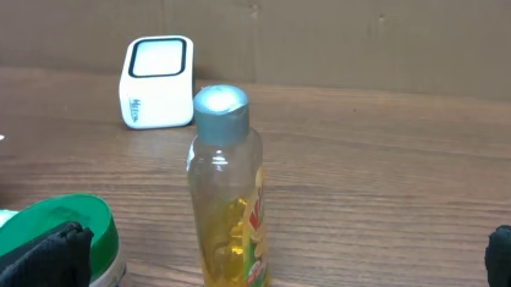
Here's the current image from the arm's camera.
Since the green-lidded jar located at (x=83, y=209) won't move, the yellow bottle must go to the left in the image to meet it.
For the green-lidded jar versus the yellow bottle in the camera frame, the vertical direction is down.
